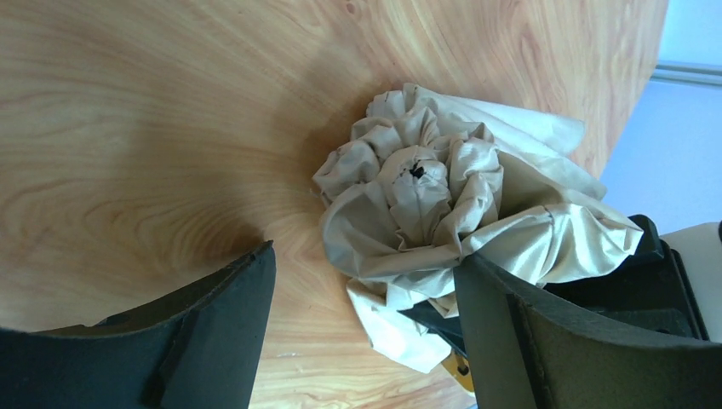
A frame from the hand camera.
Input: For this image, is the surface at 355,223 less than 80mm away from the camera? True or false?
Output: False
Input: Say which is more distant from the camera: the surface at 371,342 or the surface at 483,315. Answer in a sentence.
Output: Of the surface at 371,342 and the surface at 483,315, the more remote from the camera is the surface at 371,342.
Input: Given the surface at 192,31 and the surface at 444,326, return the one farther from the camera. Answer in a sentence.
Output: Of the surface at 192,31 and the surface at 444,326, the more remote from the camera is the surface at 444,326.
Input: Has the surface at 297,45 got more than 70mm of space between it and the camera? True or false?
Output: True
